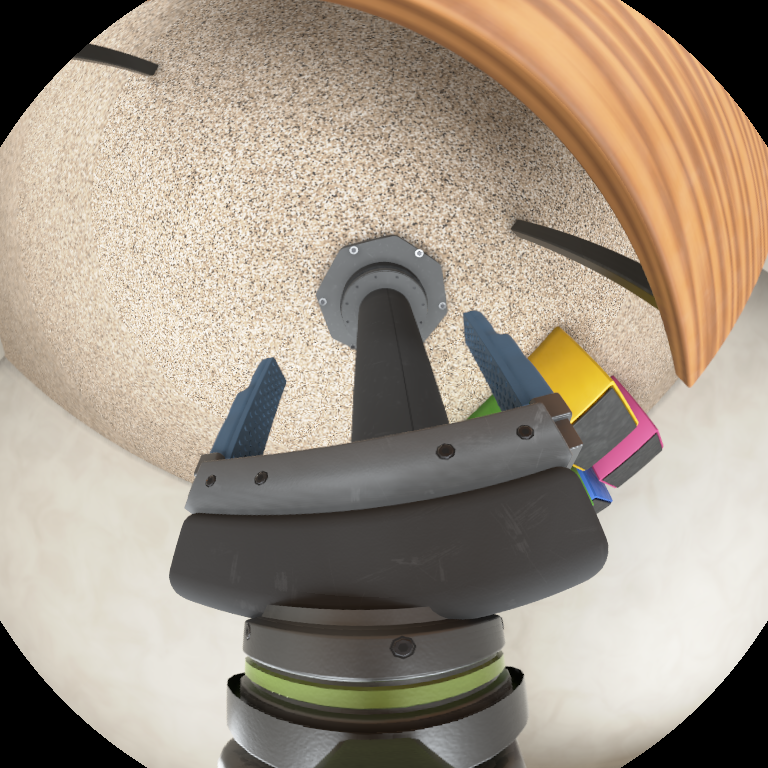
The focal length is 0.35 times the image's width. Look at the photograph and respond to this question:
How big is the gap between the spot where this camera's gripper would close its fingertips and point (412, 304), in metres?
0.737

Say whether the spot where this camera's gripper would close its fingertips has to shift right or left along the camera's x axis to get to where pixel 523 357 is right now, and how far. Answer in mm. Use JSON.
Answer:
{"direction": "right", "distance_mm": 66}

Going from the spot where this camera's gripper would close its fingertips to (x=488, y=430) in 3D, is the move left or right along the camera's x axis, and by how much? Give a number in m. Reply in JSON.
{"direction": "right", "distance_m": 0.035}

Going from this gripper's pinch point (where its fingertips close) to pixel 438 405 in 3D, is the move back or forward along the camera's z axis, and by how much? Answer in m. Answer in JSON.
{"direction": "forward", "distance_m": 0.277}

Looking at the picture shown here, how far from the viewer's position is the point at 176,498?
1606mm

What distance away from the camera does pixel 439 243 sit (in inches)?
33.23

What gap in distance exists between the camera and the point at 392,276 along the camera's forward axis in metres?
0.782

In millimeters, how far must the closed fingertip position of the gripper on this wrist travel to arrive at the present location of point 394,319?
490

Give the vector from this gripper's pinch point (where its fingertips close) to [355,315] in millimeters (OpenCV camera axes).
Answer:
(-83, -201, 705)

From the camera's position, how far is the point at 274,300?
3.087ft

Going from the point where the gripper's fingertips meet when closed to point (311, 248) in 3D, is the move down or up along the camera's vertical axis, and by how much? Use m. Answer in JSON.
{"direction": "up", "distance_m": 0.445}

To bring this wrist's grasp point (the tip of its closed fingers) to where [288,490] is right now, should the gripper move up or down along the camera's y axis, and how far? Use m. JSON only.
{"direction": "down", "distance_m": 0.048}

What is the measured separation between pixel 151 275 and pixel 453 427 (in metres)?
1.323

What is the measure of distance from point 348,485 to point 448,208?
3.149 feet

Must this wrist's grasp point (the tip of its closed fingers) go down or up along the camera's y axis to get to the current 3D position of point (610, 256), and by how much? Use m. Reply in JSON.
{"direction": "up", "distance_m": 0.259}

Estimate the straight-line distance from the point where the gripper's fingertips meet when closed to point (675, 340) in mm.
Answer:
440

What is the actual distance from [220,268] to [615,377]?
6.955 ft

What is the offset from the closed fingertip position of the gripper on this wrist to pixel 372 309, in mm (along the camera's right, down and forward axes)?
(-21, -175, 544)

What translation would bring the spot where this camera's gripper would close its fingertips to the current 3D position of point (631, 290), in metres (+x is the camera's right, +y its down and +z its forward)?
(0.524, -0.174, 0.222)

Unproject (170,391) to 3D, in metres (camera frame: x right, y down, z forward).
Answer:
(-1.178, 0.041, 1.178)
